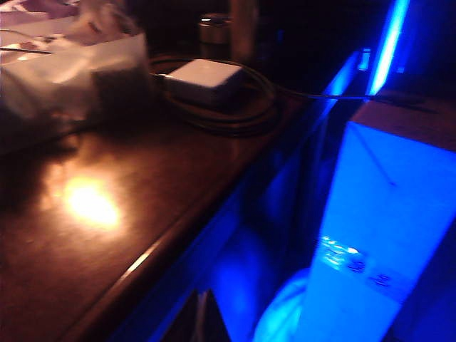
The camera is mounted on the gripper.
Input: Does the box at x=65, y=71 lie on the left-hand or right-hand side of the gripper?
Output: left
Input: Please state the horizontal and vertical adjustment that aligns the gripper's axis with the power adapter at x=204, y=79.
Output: left 3.3 centimeters, down 3.4 centimeters
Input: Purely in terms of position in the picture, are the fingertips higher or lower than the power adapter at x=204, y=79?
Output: lower
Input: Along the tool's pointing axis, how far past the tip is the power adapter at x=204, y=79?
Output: 34.3 centimeters
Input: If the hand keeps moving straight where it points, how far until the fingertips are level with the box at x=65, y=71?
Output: 26.7 centimeters
